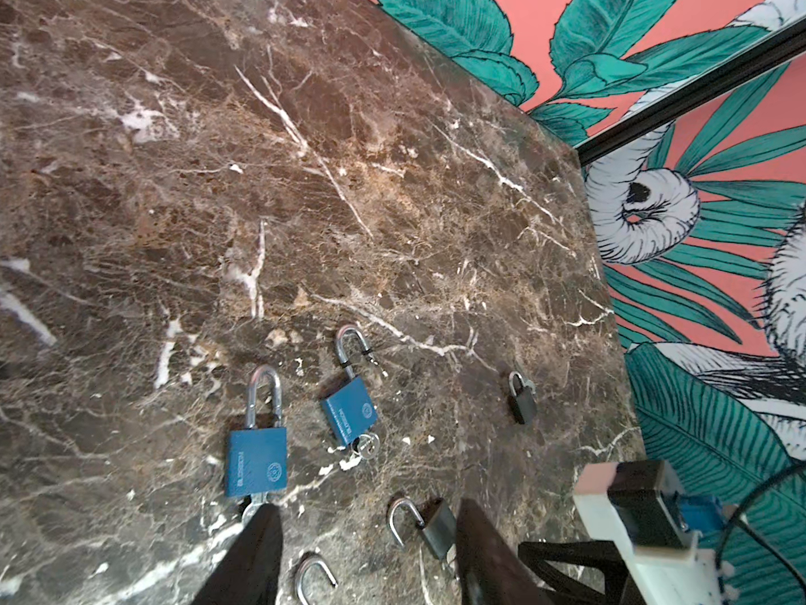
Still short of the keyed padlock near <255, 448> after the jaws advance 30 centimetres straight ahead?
no
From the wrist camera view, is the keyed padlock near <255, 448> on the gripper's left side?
yes
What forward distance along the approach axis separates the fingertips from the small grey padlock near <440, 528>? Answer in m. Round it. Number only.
0.14
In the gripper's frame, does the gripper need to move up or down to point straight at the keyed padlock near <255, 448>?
down
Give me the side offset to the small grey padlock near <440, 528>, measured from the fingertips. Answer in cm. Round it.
7 right
